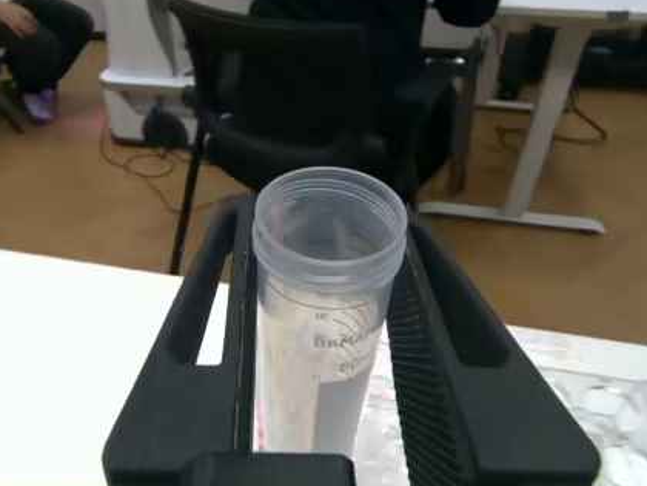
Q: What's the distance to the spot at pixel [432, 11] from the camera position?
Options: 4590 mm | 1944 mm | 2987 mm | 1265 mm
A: 2987 mm
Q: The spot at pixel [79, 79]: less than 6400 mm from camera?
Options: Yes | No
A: Yes
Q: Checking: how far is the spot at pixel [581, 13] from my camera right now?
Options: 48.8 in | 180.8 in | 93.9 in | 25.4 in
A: 48.8 in
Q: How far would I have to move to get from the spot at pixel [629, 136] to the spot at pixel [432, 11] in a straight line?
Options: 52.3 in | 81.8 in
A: 52.3 in
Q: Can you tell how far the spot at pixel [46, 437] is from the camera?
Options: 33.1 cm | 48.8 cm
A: 33.1 cm
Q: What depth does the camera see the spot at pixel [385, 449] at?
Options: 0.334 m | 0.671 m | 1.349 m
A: 0.334 m
